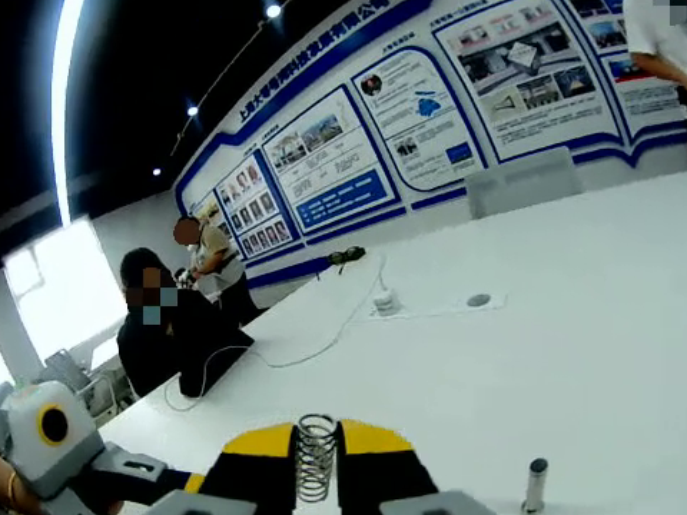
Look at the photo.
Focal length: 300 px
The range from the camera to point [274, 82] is 251.1 centimeters.
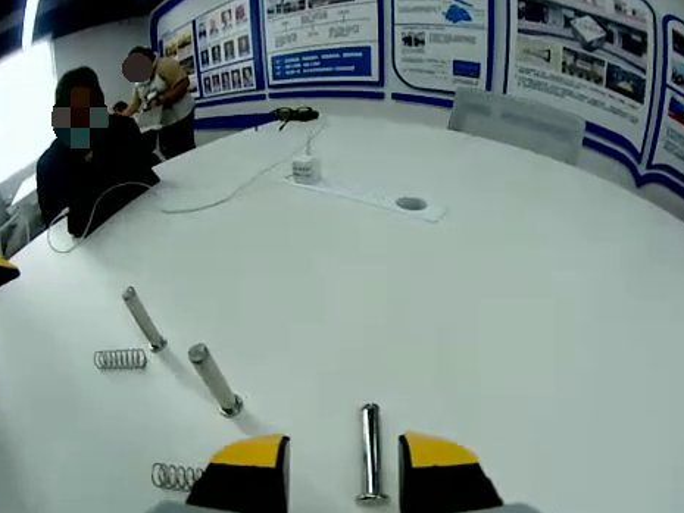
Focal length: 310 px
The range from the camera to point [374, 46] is 184.0 centimeters.
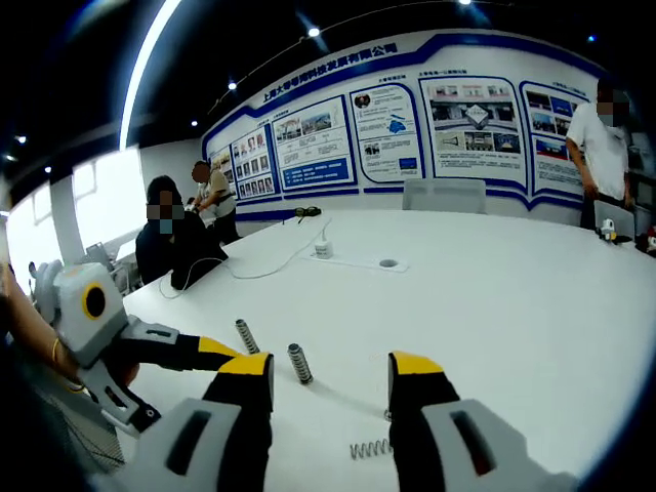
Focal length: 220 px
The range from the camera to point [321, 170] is 246.6 centimeters.
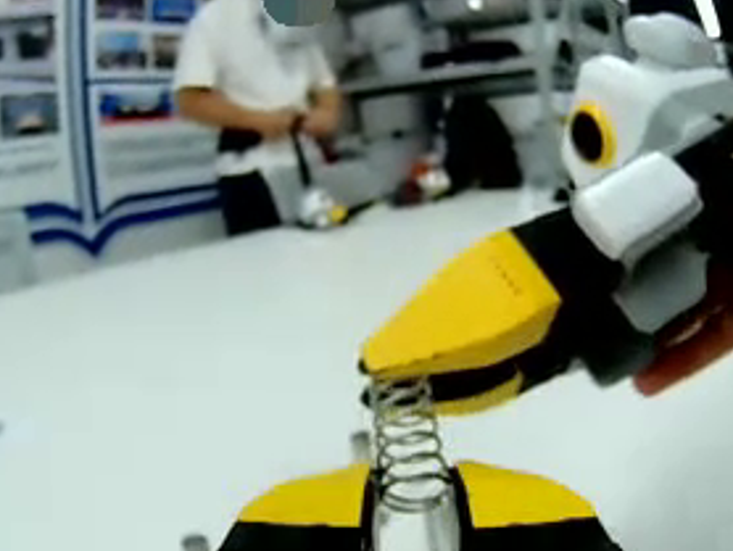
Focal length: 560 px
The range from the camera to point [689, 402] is 35.7 centimeters.
